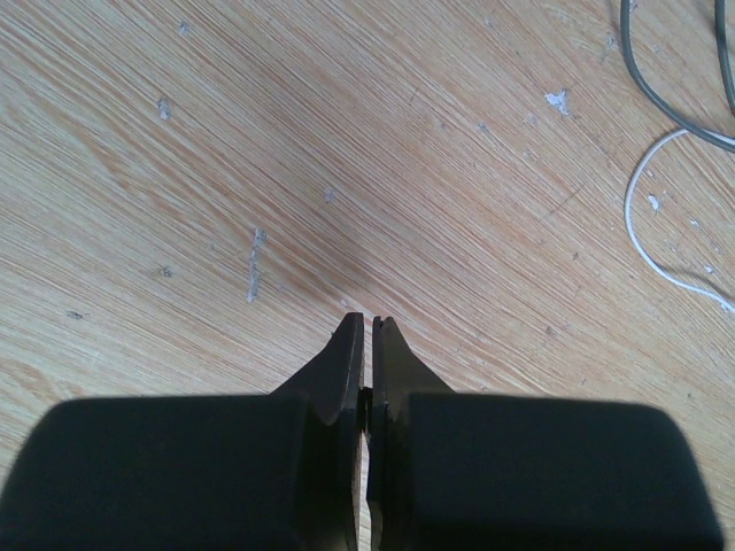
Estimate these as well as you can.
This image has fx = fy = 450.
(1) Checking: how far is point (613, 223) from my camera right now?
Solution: About 7.4 inches.
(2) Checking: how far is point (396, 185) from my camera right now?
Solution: About 6.2 inches.
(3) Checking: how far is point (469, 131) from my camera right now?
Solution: About 6.3 inches.
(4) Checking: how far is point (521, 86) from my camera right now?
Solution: About 6.3 inches.
